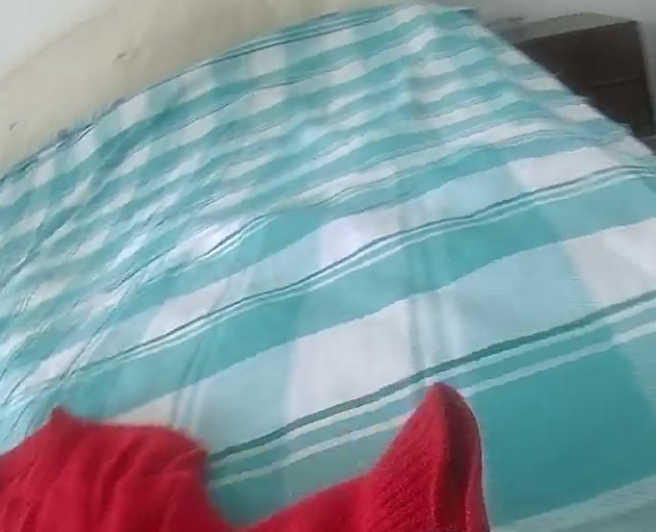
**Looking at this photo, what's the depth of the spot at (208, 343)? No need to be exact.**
45 centimetres

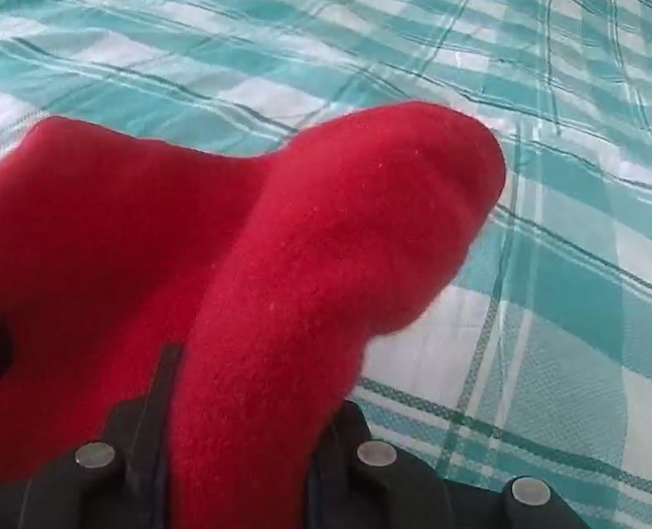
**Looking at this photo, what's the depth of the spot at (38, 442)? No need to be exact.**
12 centimetres

